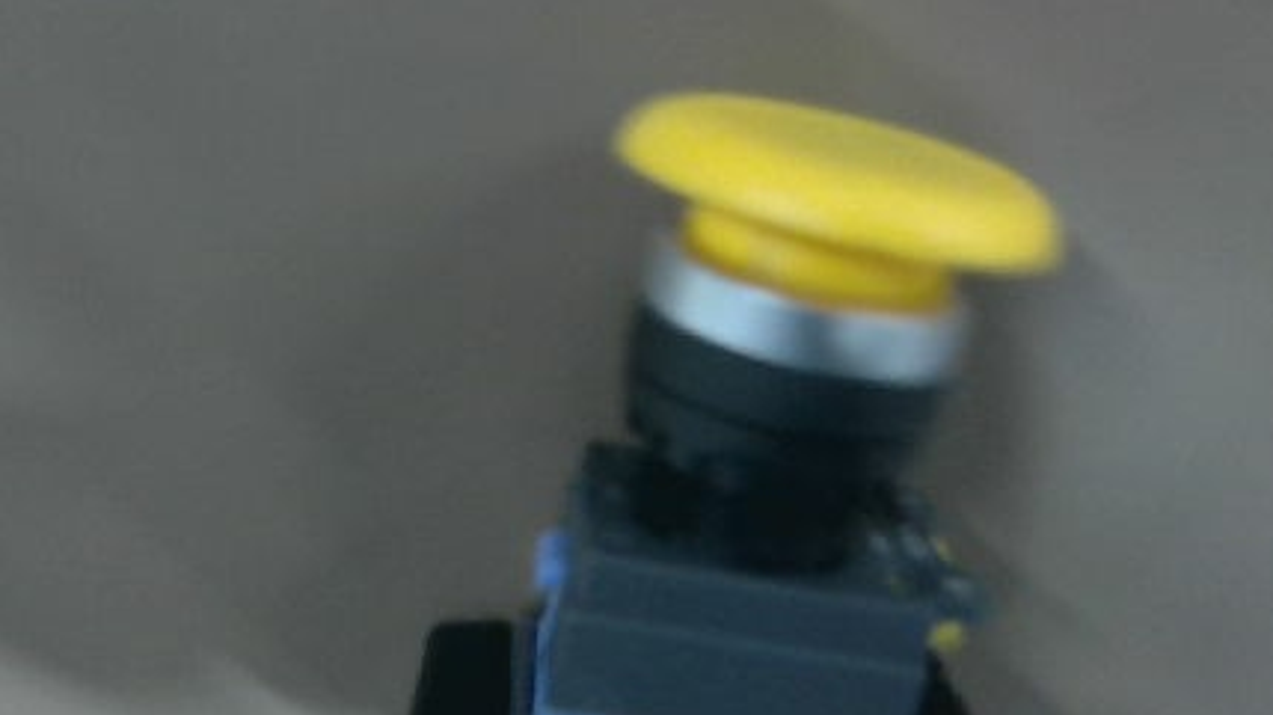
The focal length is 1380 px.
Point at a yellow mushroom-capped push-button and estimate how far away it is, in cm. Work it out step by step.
Location: (826, 206)
Opposite edges: (628, 164), (1057, 259)
Size in pixels = √((1057 - 628)² + (259 - 164)²) = 439 px
True size ≈ 4.1 cm
Distance = focal length × true size / size in pixels = 1380 × 4.1 / 439 = 12.9 cm
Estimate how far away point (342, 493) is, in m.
0.15
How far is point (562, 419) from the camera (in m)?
0.15
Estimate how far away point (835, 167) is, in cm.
12.3
